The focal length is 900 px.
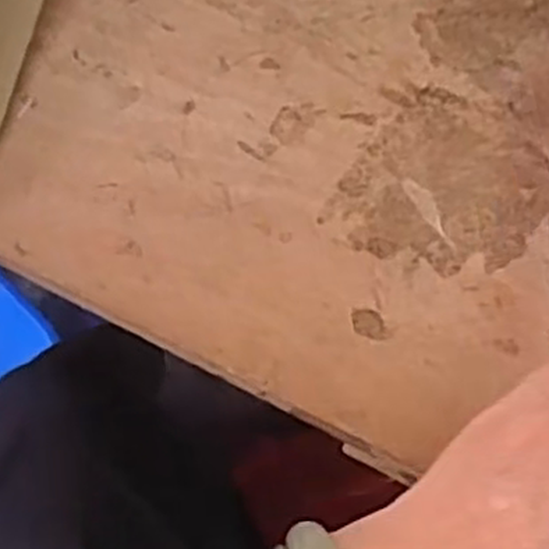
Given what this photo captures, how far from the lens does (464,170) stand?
0.404m

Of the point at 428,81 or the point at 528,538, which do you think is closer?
the point at 528,538

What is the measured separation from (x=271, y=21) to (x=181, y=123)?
0.070 metres

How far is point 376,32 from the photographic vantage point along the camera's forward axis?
42.9cm

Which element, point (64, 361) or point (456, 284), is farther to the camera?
point (64, 361)

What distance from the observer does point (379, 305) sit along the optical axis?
37.3 centimetres

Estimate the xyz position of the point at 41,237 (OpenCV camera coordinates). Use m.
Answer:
(-0.097, -0.015, 0.366)

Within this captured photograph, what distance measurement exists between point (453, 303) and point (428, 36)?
0.135 m

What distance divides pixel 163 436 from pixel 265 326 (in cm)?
20.3

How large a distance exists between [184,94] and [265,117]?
38mm

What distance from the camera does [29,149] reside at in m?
0.381

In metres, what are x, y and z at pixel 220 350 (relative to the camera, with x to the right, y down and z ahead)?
(-0.021, 0.030, 0.356)

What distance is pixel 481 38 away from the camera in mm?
435

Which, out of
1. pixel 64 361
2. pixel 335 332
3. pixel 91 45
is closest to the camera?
pixel 335 332

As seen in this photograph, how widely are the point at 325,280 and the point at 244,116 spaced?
0.085 metres

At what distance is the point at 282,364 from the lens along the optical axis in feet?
1.164

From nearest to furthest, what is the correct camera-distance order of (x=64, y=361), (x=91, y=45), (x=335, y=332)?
(x=335, y=332) < (x=91, y=45) < (x=64, y=361)

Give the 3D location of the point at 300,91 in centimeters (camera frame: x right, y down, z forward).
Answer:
(1.1, -8.3, 41.1)

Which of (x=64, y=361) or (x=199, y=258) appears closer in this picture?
(x=199, y=258)

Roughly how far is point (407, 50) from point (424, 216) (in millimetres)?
87

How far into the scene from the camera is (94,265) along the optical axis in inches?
14.34

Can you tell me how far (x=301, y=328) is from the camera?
36.1cm

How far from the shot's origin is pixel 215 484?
537 mm
